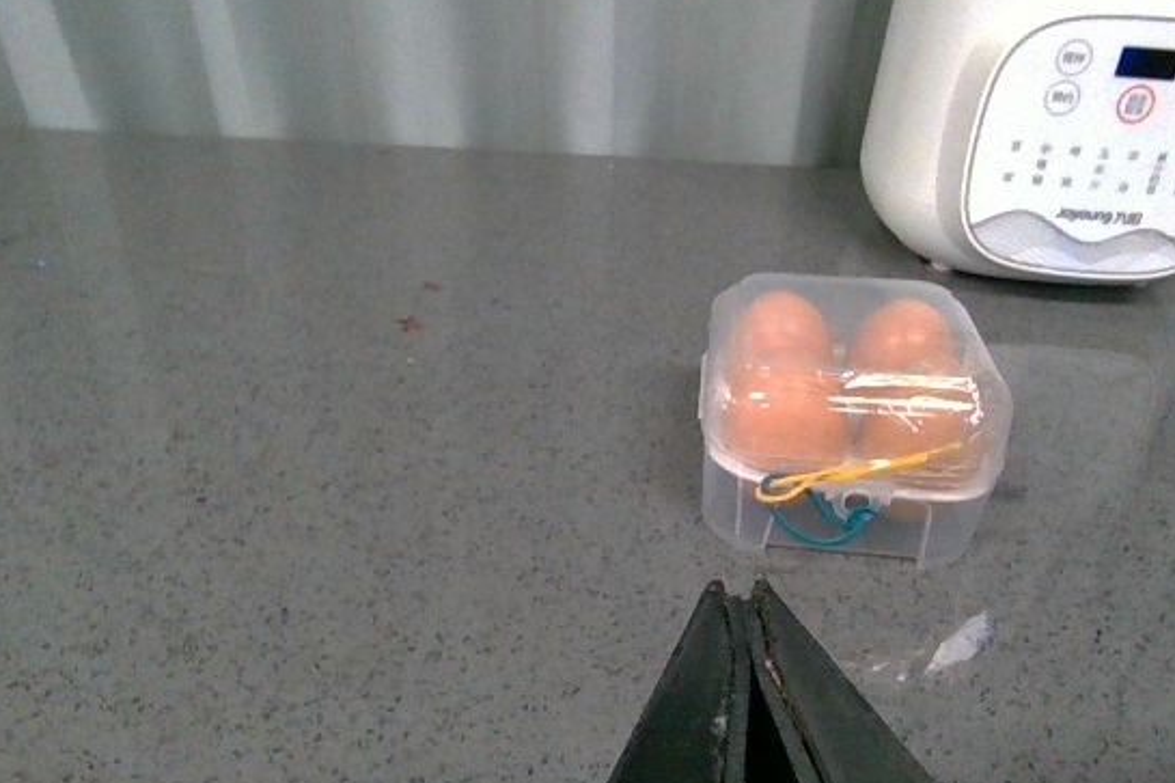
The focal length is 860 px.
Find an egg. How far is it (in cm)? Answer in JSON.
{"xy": [904, 333], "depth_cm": 30.8}
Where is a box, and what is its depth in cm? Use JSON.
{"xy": [852, 406], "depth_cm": 26.9}
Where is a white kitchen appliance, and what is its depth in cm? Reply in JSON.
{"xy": [1083, 83], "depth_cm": 41.7}
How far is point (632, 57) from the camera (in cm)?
67.6
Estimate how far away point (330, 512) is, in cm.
29.5
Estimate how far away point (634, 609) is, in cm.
26.2
